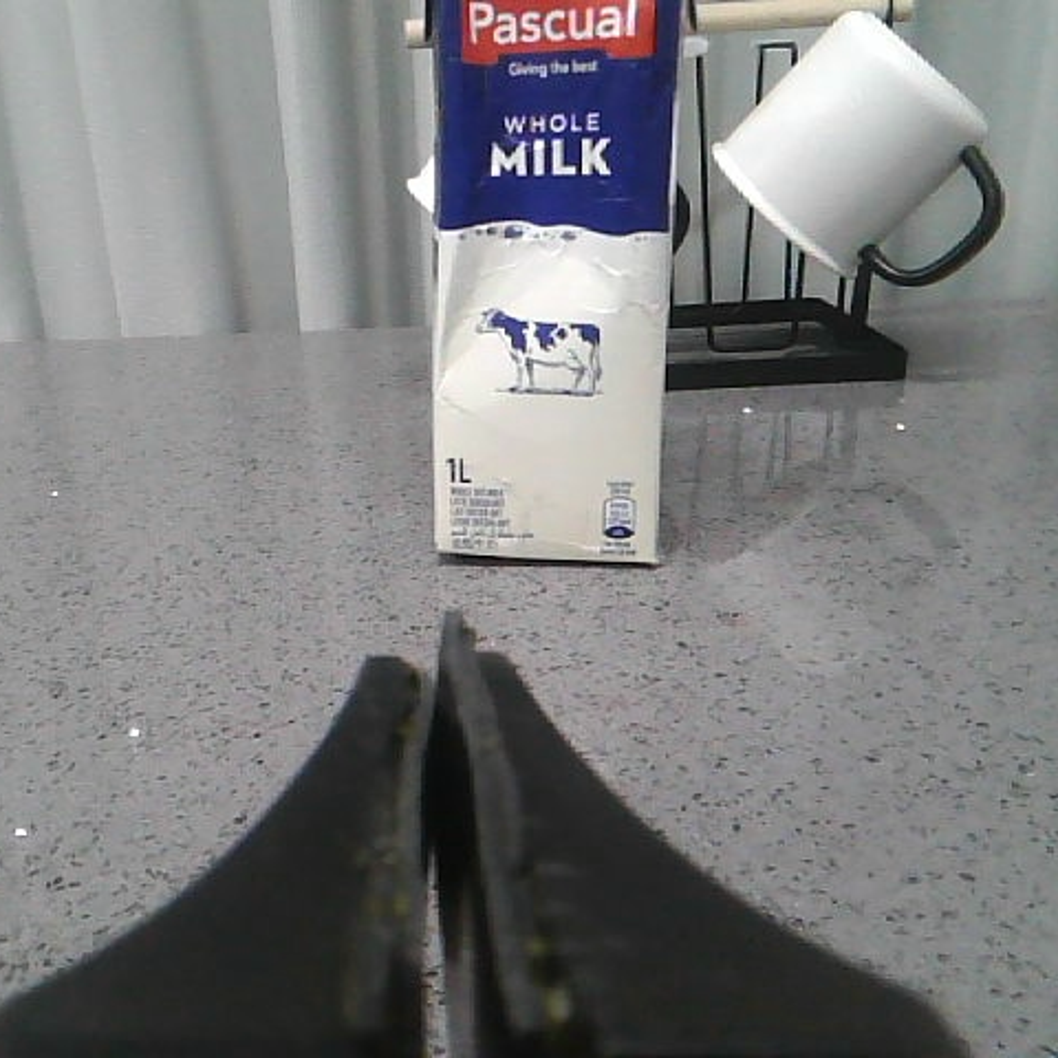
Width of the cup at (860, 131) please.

11.6 centimetres.

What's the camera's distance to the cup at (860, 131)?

47.7 centimetres.

